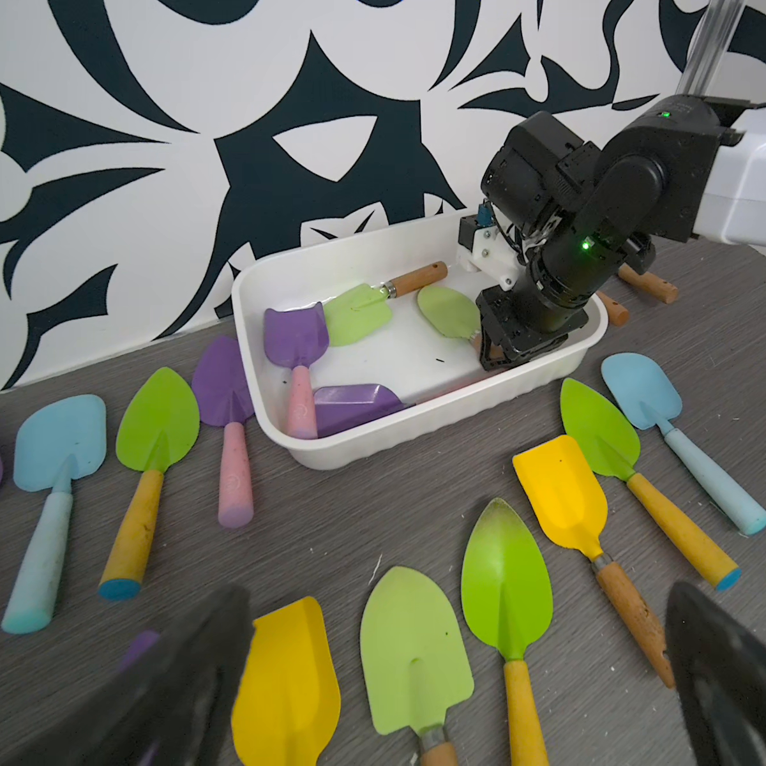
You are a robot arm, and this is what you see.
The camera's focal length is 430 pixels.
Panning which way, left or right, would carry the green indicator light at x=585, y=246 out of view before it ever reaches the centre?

left

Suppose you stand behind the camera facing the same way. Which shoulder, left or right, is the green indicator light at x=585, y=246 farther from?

left

